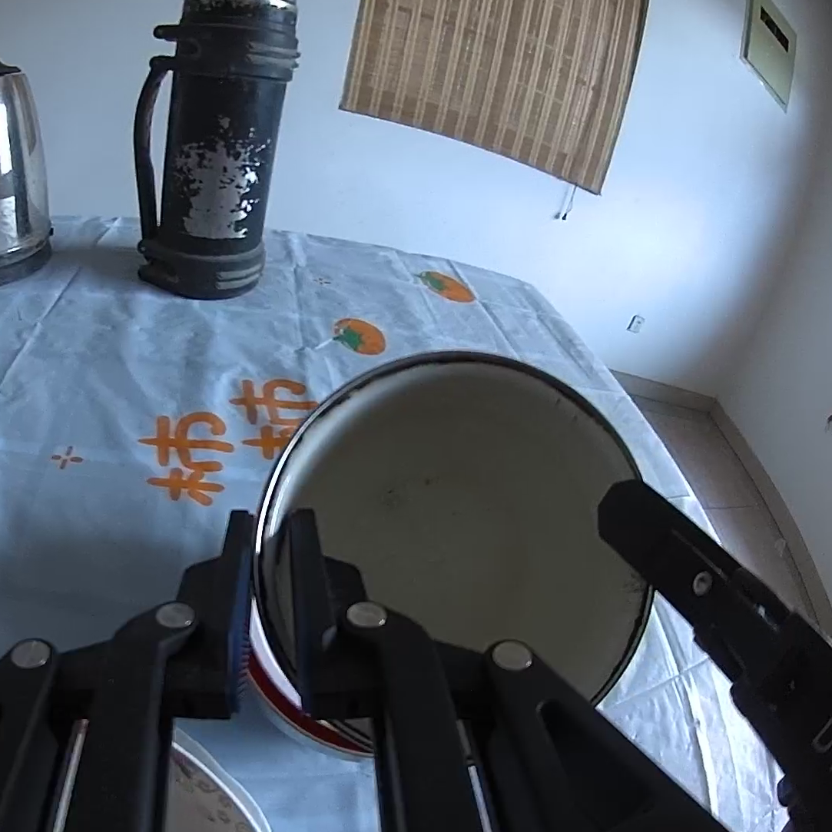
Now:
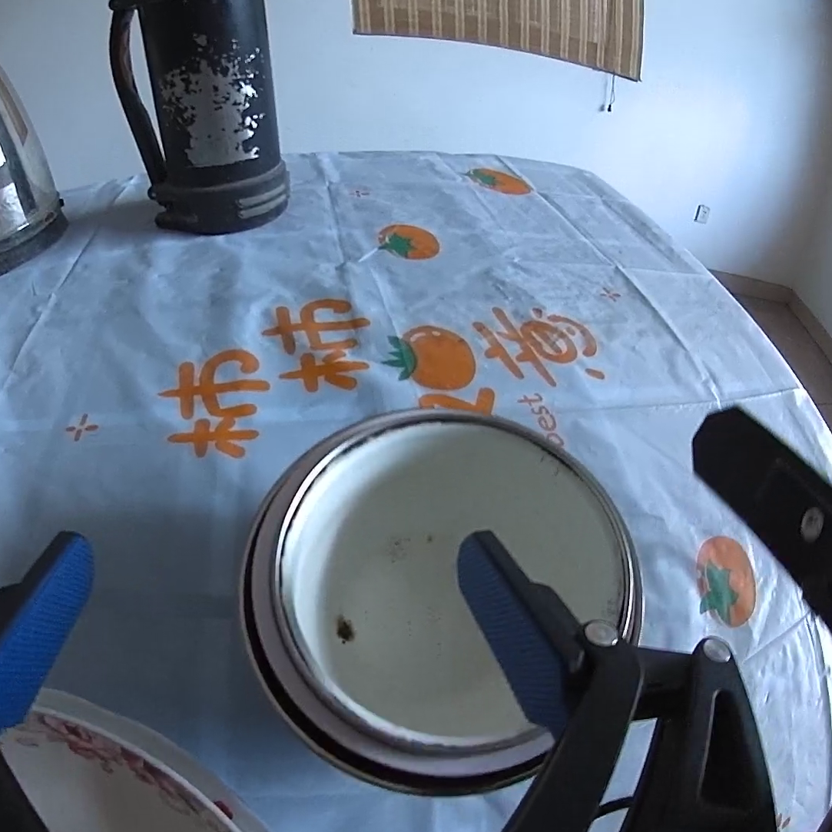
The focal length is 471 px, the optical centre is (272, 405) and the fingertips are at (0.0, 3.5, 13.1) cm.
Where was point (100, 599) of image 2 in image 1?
[83, 607]
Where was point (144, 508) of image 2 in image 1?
[123, 536]
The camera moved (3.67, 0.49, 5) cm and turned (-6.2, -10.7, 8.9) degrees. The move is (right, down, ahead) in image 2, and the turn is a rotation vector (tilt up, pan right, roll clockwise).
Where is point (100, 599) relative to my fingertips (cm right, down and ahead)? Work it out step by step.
In image 1: (83, 607)
Lens distortion: noticeable, but triangulation still works here
With the camera's turn undone = (83, 607) rotated by (6.2, 10.7, -8.9) degrees = (210, 559)
Parallax in x = 210 - 100 = 110 px
Pixels from centre = 210 - 272 = -62 px
Depth = (focal length * move right - pixels from centre * move ahead) / parallax = (471 * 3.67 - (-62) * 5) / 110 = (1728.57 - (-310)) / 110 = 2038.57 / 110 = 18.5 cm
Right of the camera: about -7.6 cm
Down from the camera: about 8.6 cm
From the fingertips = (right, down, depth) - fingertips = (-7.6, 8.6, 18.5) - (0.0, 3.5, 13.1) = (-7.6, 5.1, 5.4) cm
If I closed now, would that point be between the fingertips? no
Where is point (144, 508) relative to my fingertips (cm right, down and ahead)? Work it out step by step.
In image 1: (123, 536)
Lens distortion: small
With the camera's turn undone = (123, 536) rotated by (6.2, 10.7, -8.9) degrees = (234, 492)
Parallax in x = 234 - 144 = 90 px
Pixels from centre = 234 - 272 = -38 px
Depth = (focal length * move right - pixels from centre * move ahead) / parallax = (471 * 3.67 - (-38) * 5) / 90 = (1728.57 - (-190)) / 90 = 1918.57 / 90 = 21.3 cm
Right of the camera: about -6.0 cm
Down from the camera: about 4.9 cm
From the fingertips = (right, down, depth) - fingertips = (-6.0, 4.9, 21.3) - (0.0, 3.5, 13.1) = (-6.0, 1.4, 8.2) cm
If I closed now, would that point be between the fingertips? no
